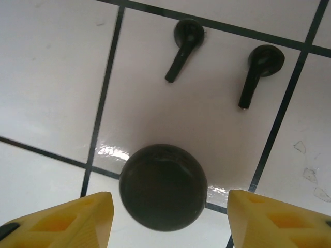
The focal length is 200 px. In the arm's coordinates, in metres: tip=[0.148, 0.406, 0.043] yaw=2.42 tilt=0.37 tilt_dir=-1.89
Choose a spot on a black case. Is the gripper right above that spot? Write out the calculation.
Black case: pixel (162, 183)
Spot straight below the gripper: (173, 188)
Error right in the image ≈ -0.006 m
Error up in the image ≈ 0.002 m
Image right, in the arm's axes = (cos(yaw), sin(yaw)) = (cos(2.42), sin(2.42)) = (-0.751, 0.661)
Image up, in the arm's axes = (-sin(yaw), cos(yaw)) = (-0.661, -0.751)
Move = error right × image right + error up × image up = -0.006 × (-0.751, 0.661) + 0.002 × (-0.661, -0.751) = (0.003, -0.005) m
Target = tip + move = (0.148, 0.406) + (0.003, -0.005) = (0.151, 0.401) m
Length of the move = √(0.003² + (-0.005)²) = 0.006 m
Lined up (within 0.02 m)? 0.006 < 0.02, so yes
